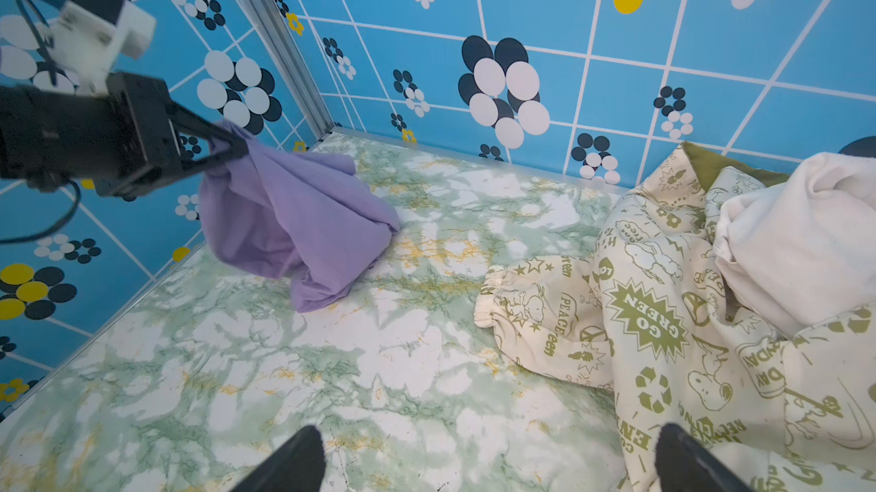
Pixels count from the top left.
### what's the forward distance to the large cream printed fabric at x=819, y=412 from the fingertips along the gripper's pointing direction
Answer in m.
0.096

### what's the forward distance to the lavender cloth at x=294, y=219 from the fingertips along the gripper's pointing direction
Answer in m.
0.315

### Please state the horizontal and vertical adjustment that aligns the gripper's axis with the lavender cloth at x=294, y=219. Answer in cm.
21.9 left, 6.5 down

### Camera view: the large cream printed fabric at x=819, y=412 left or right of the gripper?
right

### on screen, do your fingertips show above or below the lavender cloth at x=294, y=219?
below

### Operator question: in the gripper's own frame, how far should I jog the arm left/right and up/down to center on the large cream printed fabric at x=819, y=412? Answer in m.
0.229 right, 0.111 down

